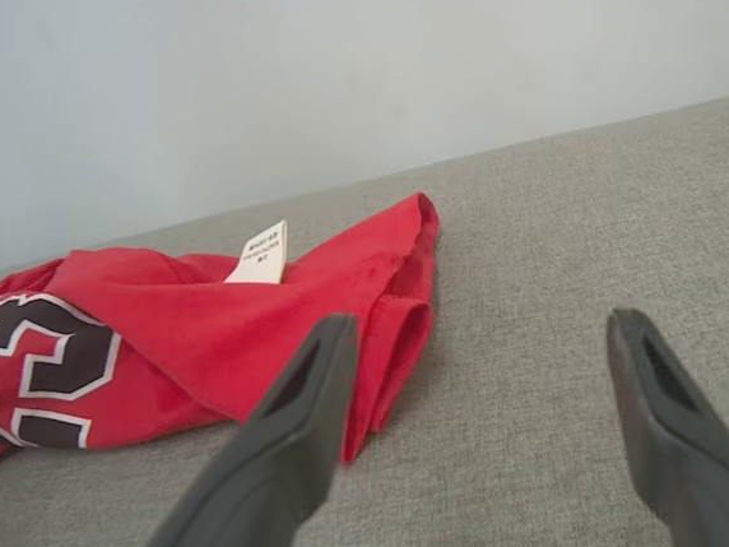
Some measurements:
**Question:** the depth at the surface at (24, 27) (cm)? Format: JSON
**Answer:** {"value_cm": 56.3}

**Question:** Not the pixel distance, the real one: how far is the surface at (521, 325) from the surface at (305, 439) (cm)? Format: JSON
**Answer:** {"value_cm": 15.7}

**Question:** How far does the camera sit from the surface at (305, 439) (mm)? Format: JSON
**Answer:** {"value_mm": 86}

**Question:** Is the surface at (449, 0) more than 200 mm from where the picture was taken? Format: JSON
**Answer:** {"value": true}

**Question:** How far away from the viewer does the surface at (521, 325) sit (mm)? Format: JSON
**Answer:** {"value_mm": 228}

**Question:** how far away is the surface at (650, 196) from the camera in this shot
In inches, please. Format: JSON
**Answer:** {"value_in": 10.7}

